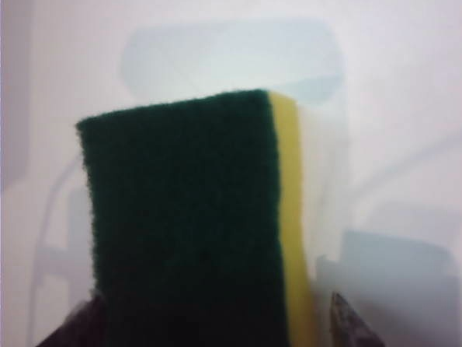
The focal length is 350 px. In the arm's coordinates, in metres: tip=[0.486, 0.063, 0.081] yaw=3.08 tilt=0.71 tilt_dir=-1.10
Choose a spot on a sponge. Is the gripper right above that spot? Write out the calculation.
Sponge: at (185, 222)
Going straight down, the gripper lands at: (246, 280)
Error right in the image ~ -0.020 m
Error up in the image ~ 0.018 m
Image right, in the arm's axes = (cos(yaw), sin(yaw)) = (cos(3.08), sin(3.08)) = (-0.998, 0.062)
Image up, in the arm's axes = (-sin(yaw), cos(yaw)) = (-0.062, -0.998)
Move = error right * image right + error up * image up = -0.020 * (-0.998, 0.062) + 0.018 * (-0.062, -0.998) = (0.019, -0.019) m
New position = tip + move = (0.486, 0.063) + (0.019, -0.019) = (0.505, 0.044) m
Distance to move = sqrt(0.019**2 + (-0.019)**2) = 0.027 m
Lined up (within 0.02 m)? 0.027 >= 0.02, so no
